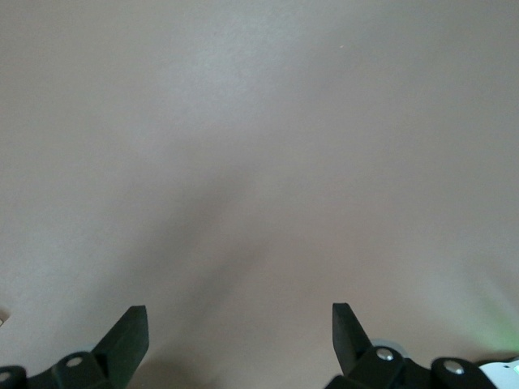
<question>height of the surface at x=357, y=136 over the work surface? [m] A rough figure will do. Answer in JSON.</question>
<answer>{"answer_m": 0.00}</answer>
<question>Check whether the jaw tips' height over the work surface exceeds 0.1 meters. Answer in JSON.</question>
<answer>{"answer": true}</answer>
